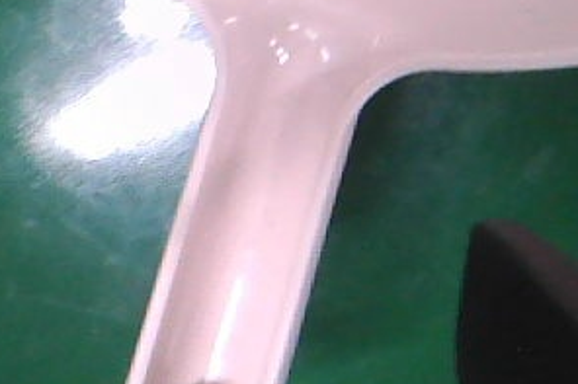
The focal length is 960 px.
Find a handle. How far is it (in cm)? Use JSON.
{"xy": [215, 345], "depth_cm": 18.6}
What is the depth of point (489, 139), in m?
0.244
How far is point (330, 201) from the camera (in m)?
0.181
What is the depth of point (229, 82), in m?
0.182
